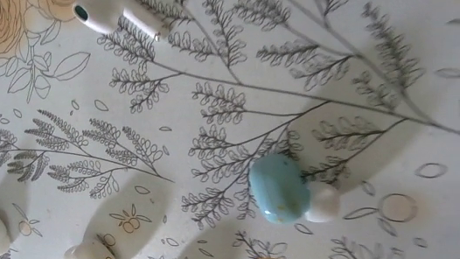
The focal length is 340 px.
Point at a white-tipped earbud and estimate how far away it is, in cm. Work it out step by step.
Pixel: (99, 10)
Endpoints: (72, 8), (160, 20)
Size in the image = sqrt((160 - 72)^2 + (20 - 8)^2) = 89 px
True size ≈ 2.9 cm
Distance from the camera = focal length * true size / size in the image = 340 * 2.9 / 89 = 11.1 cm
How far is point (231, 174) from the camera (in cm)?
11.8
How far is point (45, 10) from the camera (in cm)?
13.7
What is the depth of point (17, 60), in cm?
14.9
